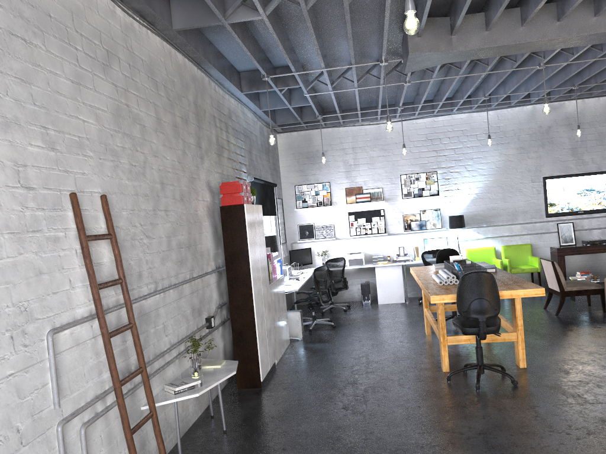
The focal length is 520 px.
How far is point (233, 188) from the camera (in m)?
5.798
